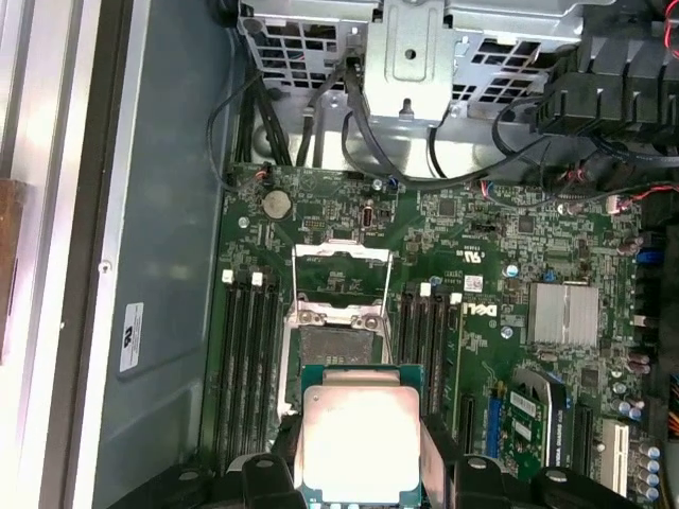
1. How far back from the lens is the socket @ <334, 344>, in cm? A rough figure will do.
30 cm.
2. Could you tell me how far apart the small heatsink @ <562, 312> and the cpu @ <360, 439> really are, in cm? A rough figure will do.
20 cm.
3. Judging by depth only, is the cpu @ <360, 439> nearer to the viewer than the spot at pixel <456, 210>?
Yes.
